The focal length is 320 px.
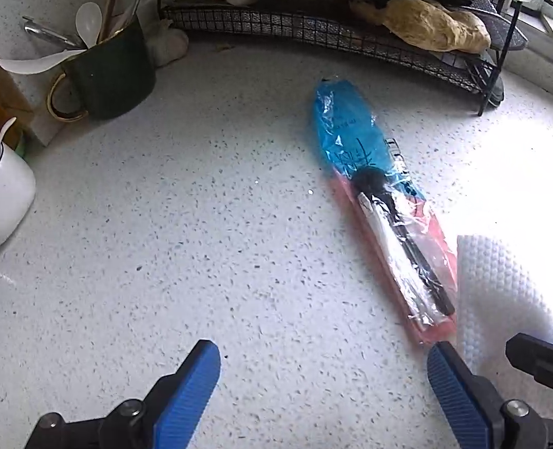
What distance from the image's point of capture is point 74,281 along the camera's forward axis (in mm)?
190

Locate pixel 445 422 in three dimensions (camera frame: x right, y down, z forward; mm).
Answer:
(87, 104, 124)

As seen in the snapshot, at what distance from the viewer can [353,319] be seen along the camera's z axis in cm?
16.0

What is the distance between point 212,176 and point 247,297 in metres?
0.09

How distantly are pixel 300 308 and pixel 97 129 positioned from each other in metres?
0.27

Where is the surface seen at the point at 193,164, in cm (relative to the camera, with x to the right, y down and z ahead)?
(-6.3, -4.6, 22.9)

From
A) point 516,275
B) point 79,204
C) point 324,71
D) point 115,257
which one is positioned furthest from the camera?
point 324,71

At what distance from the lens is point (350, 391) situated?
141mm

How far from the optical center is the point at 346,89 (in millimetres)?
231

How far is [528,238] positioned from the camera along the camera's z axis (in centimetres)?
17.1

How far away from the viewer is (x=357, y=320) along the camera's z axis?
15.9cm

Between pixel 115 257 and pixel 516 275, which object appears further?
pixel 115 257

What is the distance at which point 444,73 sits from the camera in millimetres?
228

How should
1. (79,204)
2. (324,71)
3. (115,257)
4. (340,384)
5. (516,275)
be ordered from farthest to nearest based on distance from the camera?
(324,71)
(79,204)
(115,257)
(340,384)
(516,275)

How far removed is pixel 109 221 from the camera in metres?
0.21

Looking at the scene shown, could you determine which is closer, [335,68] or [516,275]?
[516,275]

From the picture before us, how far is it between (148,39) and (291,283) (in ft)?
1.02

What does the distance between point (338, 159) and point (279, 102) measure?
0.292 ft

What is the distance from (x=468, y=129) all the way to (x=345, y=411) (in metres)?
0.24

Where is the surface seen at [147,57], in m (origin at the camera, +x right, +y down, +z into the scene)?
(-0.137, -0.172, 0.269)

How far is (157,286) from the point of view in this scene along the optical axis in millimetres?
182

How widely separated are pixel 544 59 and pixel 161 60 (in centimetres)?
45.4

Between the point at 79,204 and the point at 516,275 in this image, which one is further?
the point at 79,204
